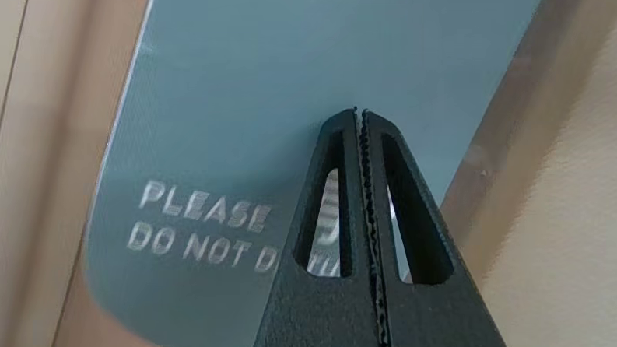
> Using depth, how far is the spot at pixel (84, 55) from the spot at pixel (53, 231)?
19.7 centimetres
> In this picture, how far from the camera is the spot at pixel (40, 210)?
48.8 centimetres
> What's the distance to the spot at pixel (84, 55) from the camera position?
42.8 centimetres
> How far from the camera would you say the spot at pixel (36, 80) is?
41.1 centimetres
> I want to know how far the spot at pixel (40, 210) is from the spot at pixel (63, 164).
5.3 centimetres
